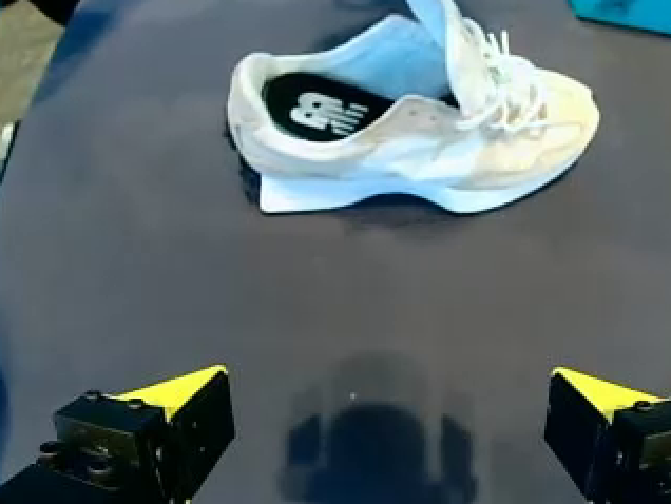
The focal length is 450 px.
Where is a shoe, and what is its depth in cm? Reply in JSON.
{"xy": [414, 129], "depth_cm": 26.6}
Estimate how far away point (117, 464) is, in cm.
5.6
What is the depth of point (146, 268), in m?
0.326
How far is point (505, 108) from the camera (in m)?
0.282
